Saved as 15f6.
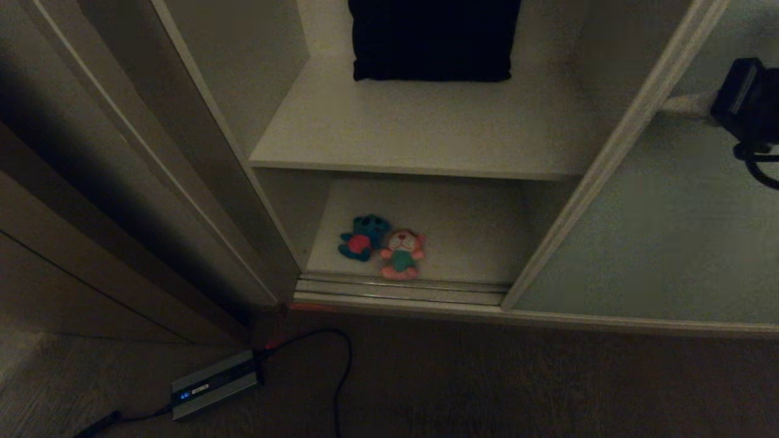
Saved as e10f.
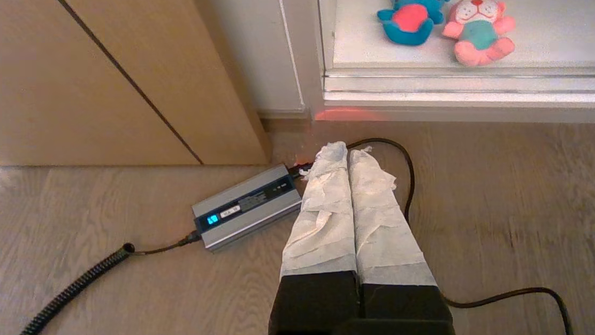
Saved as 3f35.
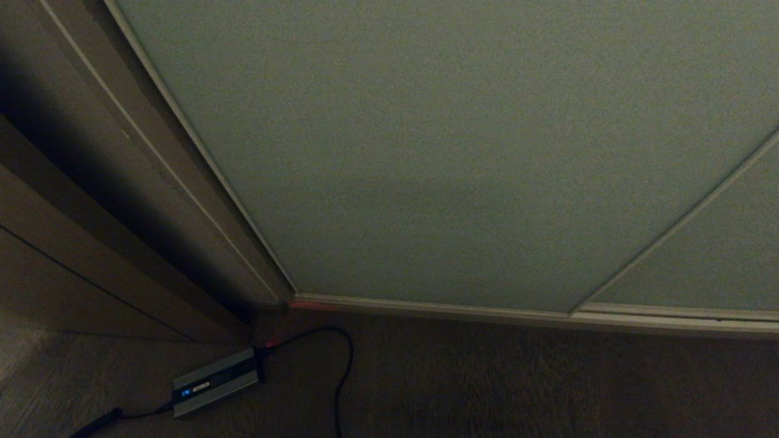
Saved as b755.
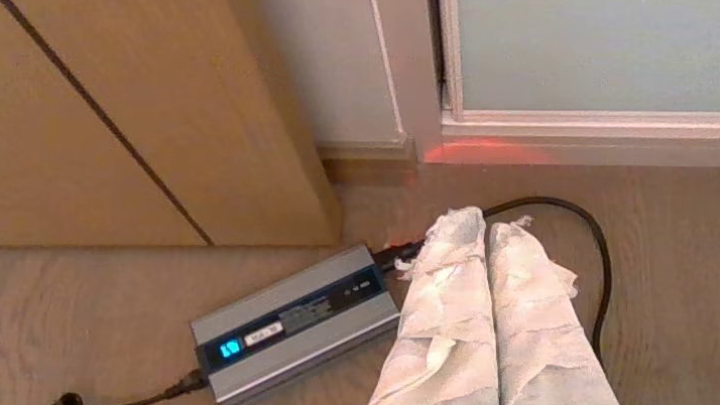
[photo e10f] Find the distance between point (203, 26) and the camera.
44.5 cm
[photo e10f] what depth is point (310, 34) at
61.1 cm
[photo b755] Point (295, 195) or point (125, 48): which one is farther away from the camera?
Point (295, 195)
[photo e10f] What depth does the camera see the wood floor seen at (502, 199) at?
71.6 cm
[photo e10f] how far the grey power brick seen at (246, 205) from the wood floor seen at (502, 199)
53.9 cm
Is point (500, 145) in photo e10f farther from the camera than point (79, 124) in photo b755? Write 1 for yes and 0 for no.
1
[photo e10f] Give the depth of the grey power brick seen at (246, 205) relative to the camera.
72.6 cm
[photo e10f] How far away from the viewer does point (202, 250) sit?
75.0 cm
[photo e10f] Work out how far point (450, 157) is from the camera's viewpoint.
77.0 cm
